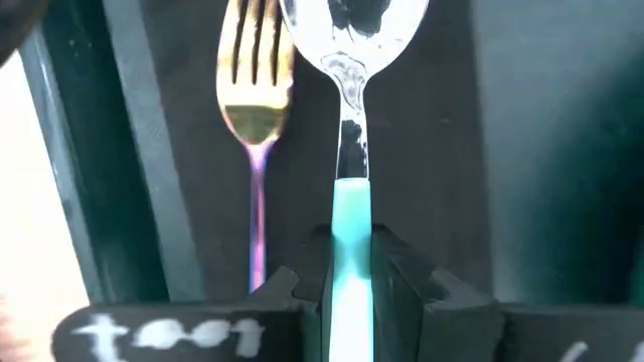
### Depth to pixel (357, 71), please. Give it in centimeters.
I'd say 10 cm.

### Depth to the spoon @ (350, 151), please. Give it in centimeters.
I'd say 10 cm.

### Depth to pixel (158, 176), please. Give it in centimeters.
I'd say 14 cm.

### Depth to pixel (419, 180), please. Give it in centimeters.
I'd say 15 cm.

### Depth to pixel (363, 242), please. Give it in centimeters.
I'd say 10 cm.

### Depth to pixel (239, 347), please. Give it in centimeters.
I'd say 4 cm.

